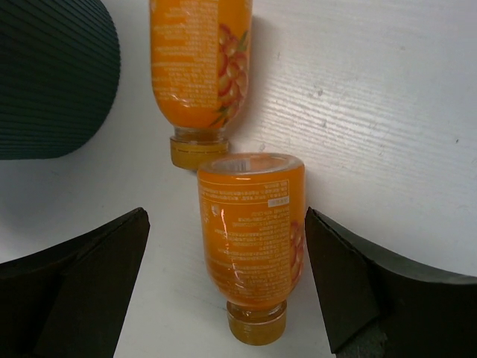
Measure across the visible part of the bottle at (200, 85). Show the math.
Actual size ≈ 5.9 cm
Edge pixels: (152, 85), (247, 85)
Apparent size = 247 − 152 = 95 px
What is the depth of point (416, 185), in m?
0.190
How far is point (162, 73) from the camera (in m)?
0.170
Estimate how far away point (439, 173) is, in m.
0.186
